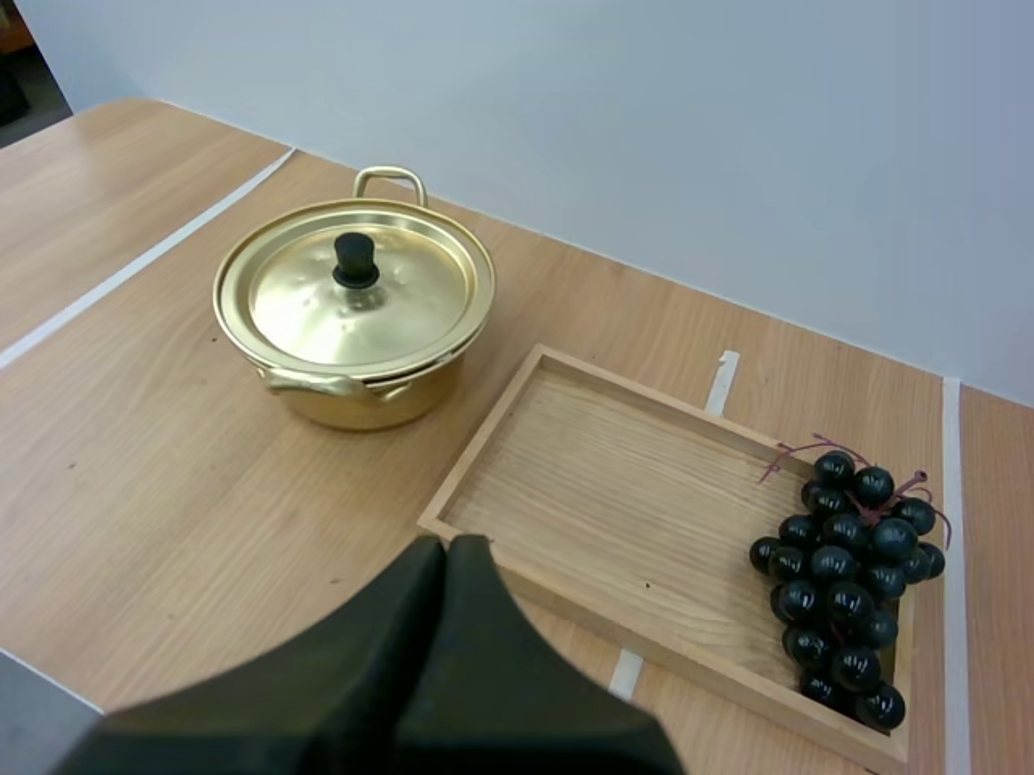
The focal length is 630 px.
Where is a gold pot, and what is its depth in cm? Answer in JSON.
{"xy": [357, 299], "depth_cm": 37.7}
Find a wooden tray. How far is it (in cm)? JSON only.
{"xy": [619, 501], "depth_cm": 38.3}
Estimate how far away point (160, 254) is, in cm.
50.3
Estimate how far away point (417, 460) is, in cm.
39.8
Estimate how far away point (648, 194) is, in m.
0.49
